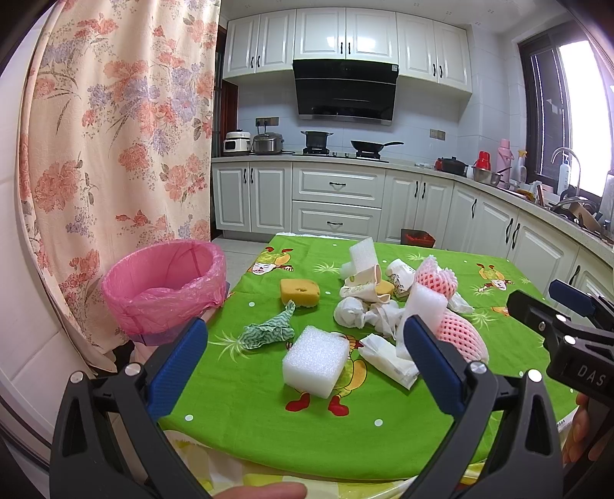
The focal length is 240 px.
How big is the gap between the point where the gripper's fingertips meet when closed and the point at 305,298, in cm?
26.7

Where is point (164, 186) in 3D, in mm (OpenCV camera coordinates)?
(-402, -189, 567)

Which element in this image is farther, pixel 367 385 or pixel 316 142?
pixel 316 142

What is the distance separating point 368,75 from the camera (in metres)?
1.553

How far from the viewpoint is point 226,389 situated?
253mm

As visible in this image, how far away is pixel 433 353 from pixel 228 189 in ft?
7.049

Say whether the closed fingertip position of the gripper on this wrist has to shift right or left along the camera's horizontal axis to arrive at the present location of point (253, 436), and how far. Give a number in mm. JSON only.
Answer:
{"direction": "left", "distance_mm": 58}

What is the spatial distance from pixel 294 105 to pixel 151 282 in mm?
2249

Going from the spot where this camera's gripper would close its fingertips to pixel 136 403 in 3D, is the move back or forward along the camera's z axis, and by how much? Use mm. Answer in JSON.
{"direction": "back", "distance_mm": 83}

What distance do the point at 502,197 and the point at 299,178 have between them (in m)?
1.468

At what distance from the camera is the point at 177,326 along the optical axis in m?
0.302

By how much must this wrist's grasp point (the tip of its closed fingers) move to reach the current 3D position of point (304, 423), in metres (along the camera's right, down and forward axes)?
(-0.001, 0.158, 0.086)

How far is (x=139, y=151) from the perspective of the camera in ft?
1.390

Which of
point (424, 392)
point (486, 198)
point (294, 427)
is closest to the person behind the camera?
point (294, 427)

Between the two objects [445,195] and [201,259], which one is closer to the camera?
[201,259]

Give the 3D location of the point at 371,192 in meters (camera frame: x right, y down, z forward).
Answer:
(0.517, -0.471, 1.770)

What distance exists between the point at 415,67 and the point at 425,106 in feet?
1.597

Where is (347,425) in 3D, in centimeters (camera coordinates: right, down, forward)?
(4.8, 19.6, 21.4)

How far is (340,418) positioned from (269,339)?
0.493 feet

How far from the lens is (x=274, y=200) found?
6.427ft

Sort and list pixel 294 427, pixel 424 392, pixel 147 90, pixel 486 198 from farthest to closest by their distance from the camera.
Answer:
pixel 486 198, pixel 147 90, pixel 424 392, pixel 294 427

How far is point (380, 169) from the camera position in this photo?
5.517 ft

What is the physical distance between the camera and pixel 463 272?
0.526 meters

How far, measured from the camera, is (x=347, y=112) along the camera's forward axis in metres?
1.913

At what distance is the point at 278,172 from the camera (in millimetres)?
1857

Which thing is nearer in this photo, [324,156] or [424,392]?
[424,392]

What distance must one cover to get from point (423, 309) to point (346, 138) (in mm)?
2193
